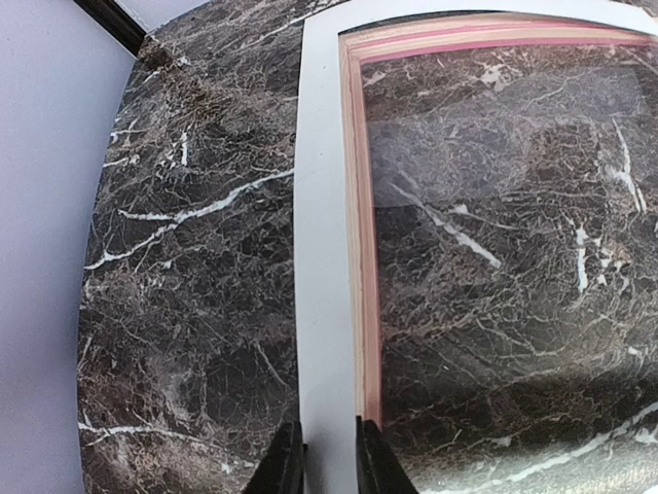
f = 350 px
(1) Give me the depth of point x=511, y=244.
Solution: 18.6 centimeters
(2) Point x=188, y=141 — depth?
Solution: 29.5 centimeters
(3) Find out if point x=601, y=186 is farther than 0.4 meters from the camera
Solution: no
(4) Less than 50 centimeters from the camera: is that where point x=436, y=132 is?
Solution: yes
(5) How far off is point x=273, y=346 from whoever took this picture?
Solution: 21.9 centimeters
